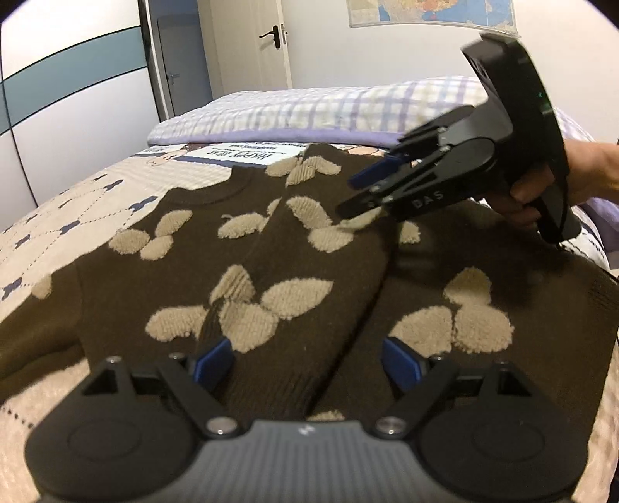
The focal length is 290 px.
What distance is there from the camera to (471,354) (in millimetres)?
145

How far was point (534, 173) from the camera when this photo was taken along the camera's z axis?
0.479 feet

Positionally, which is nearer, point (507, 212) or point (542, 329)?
point (542, 329)

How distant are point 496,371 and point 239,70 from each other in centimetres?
248.9

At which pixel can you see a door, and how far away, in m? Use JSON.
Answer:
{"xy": [274, 35], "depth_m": 1.477}

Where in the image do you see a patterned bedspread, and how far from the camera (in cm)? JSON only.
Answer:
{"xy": [77, 201], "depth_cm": 59.5}

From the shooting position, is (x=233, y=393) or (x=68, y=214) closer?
(x=233, y=393)

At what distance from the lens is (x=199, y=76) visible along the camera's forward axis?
2.892 meters

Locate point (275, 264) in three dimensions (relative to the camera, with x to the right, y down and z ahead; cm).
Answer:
(-2.3, -0.6, 21.9)

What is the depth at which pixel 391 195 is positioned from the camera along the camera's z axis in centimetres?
18.7

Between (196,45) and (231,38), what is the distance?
162.0cm

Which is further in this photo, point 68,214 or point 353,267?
point 68,214

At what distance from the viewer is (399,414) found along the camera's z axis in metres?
0.064

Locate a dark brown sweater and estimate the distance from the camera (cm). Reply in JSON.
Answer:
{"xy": [309, 271], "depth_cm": 21.6}

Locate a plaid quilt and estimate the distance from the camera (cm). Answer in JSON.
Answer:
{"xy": [309, 108], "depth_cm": 56.5}

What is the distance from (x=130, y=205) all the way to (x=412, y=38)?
1610 millimetres

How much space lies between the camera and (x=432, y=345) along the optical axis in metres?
0.156

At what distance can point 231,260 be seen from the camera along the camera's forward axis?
0.817ft

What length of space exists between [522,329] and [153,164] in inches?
34.03

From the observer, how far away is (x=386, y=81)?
4.543 feet

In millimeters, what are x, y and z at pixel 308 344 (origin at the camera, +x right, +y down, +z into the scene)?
(1, 41, 161)
